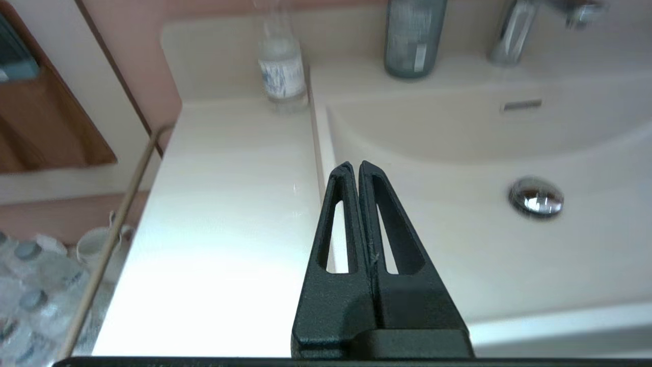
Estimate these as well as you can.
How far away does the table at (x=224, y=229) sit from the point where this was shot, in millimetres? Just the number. 374
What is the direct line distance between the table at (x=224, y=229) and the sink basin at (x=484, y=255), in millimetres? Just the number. 328
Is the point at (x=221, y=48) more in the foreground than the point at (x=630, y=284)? No.
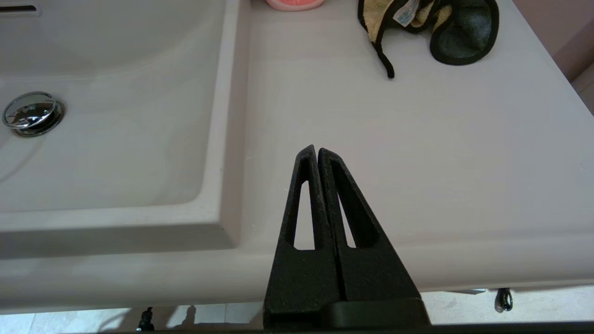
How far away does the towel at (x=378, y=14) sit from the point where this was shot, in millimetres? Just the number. 335
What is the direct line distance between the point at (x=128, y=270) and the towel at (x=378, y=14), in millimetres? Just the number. 357
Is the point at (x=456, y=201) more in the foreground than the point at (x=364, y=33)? Yes.
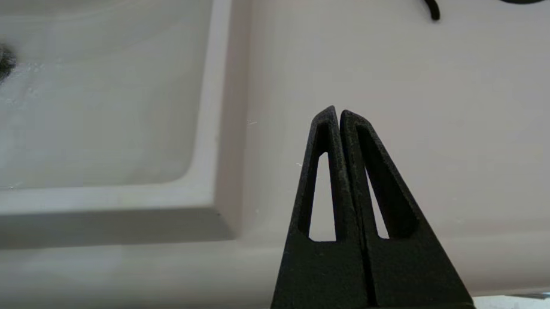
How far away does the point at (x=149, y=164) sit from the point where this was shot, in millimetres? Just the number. 300
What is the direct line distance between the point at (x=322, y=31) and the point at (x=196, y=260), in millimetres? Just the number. 203
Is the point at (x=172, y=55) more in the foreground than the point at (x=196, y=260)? No.
